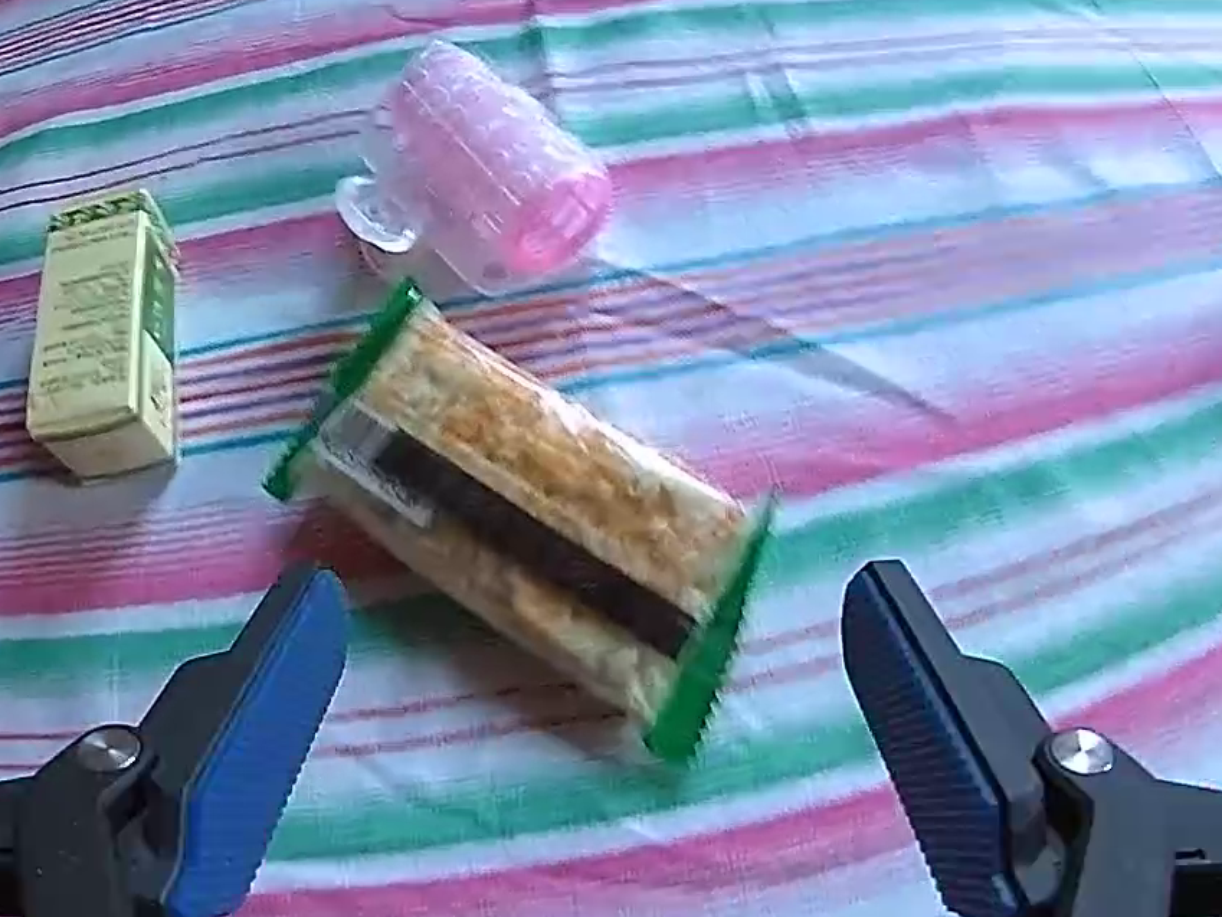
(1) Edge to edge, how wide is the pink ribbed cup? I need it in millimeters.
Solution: ~49 mm
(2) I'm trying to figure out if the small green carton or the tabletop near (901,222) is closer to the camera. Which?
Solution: The small green carton
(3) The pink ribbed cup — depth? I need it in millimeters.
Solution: ~216 mm
